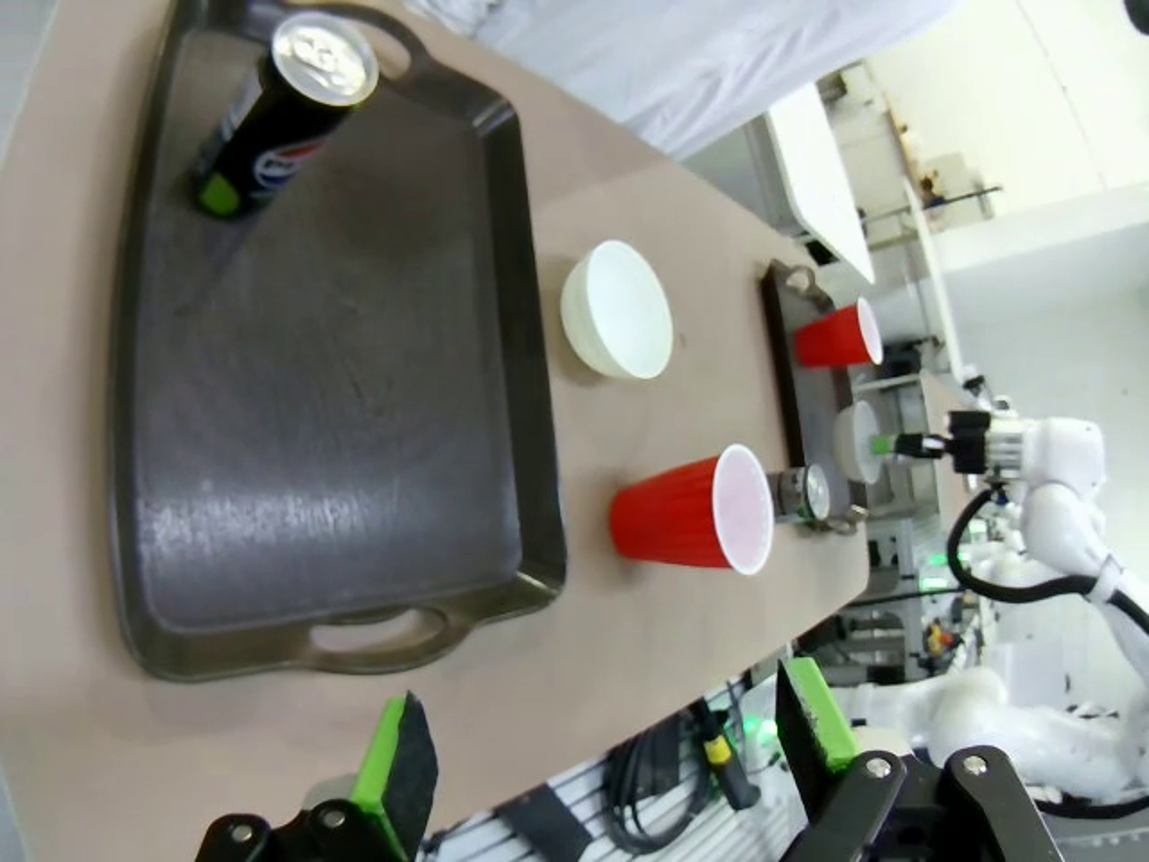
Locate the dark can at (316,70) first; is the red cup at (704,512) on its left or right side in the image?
Right

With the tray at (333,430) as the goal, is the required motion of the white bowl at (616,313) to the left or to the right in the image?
Left

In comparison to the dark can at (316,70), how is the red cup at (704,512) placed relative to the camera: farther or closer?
Farther

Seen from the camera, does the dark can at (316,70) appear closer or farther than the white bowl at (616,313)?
Closer

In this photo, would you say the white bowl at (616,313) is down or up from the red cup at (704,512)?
Up

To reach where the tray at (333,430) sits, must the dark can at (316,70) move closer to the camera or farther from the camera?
Farther

